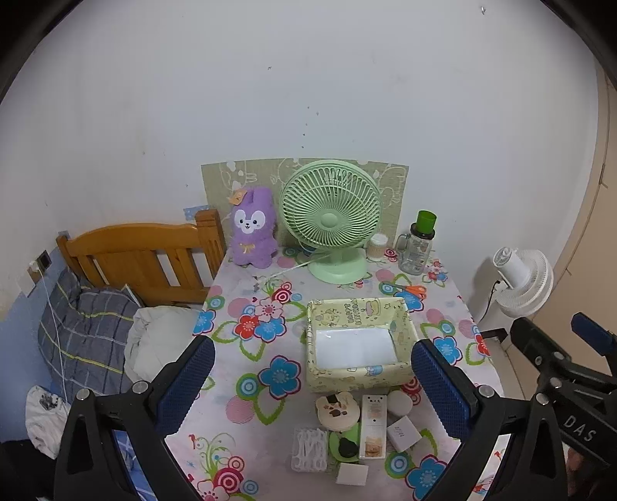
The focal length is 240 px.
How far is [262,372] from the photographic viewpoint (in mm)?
432

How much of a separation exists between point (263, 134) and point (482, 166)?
0.681m

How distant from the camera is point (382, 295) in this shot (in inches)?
23.56

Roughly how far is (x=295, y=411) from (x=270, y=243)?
1.450ft

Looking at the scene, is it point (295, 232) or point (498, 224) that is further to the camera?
point (498, 224)

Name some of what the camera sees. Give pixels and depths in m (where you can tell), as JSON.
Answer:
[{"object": "purple plush rabbit", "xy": [253, 227], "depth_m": 0.619}, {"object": "green disc", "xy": [345, 445], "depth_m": 0.311}, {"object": "round white lid", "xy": [399, 402], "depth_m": 0.365}, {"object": "white floor fan", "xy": [523, 278]}, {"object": "flowered table", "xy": [247, 308], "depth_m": 0.560}, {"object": "small white box", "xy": [403, 437], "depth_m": 0.301}]

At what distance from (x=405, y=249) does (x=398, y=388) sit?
389 millimetres

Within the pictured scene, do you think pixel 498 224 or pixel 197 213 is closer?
pixel 197 213

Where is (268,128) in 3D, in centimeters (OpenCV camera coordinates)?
(-11.1, -36.7, 53.2)

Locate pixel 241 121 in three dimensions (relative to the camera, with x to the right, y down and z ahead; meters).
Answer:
(-0.184, -0.387, 0.513)

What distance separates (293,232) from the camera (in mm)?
540

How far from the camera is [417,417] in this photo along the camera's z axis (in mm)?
348

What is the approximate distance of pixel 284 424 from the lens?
13.80 inches

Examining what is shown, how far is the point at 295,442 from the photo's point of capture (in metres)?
0.324

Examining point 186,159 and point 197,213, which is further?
point 197,213

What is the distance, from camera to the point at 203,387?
0.395 m

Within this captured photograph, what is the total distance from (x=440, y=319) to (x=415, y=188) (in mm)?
387

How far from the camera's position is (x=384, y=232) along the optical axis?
739 millimetres
